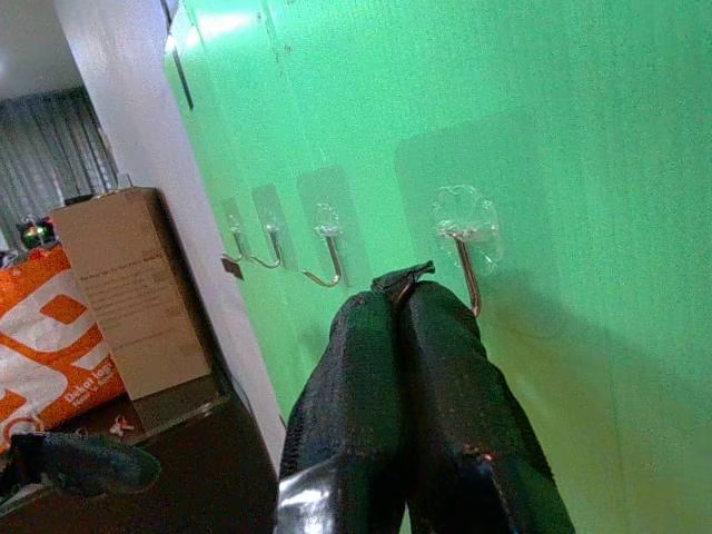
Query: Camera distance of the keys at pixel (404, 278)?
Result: Maybe 10.6 centimetres.
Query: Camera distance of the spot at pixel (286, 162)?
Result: Maybe 22.9 centimetres.
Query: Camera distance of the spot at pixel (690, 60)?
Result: Maybe 6.7 centimetres.
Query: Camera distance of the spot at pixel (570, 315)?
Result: Maybe 10.3 centimetres.
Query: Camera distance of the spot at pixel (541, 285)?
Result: Maybe 10.7 centimetres.
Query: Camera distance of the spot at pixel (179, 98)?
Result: Maybe 40.8 centimetres.
